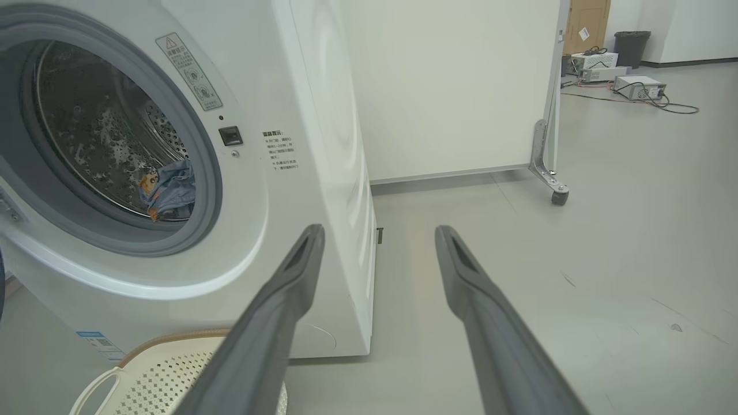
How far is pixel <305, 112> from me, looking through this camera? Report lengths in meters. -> 0.29 m
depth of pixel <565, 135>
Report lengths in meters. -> 1.26 m
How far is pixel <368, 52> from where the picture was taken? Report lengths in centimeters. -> 76 cm
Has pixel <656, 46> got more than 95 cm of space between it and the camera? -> Yep
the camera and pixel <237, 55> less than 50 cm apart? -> Yep
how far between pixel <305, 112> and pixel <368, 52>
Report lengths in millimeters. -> 579 mm
